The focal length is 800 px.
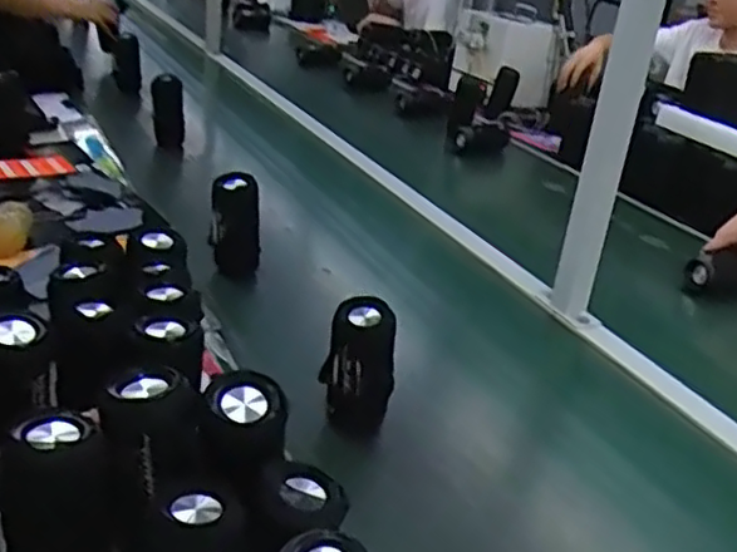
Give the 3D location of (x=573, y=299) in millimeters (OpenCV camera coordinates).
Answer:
(305, 35, 1176)

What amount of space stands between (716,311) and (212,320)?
91.6cm

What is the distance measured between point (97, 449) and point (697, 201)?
146.0 cm

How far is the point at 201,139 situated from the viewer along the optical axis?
8.800 ft

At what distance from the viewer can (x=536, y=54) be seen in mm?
2351

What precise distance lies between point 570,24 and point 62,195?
172.1 cm

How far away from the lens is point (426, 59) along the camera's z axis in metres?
2.85

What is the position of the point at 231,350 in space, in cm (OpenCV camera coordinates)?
(-17.3, 9.5, 101.7)

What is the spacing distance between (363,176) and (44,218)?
672 millimetres

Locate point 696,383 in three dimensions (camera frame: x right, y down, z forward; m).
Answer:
(0.640, 0.210, 1.531)

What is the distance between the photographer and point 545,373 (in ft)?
4.28

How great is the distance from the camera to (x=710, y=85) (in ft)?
5.84

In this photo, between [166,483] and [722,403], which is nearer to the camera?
[166,483]

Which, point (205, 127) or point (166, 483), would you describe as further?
point (205, 127)

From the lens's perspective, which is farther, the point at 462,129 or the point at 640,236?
the point at 462,129

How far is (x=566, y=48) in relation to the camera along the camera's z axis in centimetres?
242.9

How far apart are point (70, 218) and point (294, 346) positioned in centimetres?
50.0

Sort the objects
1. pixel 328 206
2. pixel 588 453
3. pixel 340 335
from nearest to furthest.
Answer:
pixel 340 335 < pixel 588 453 < pixel 328 206

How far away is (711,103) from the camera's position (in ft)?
5.90

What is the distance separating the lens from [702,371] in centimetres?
152.1

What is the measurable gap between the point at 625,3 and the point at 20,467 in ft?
2.92

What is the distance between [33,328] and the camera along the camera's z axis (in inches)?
27.48

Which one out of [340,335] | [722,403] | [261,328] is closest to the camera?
[340,335]
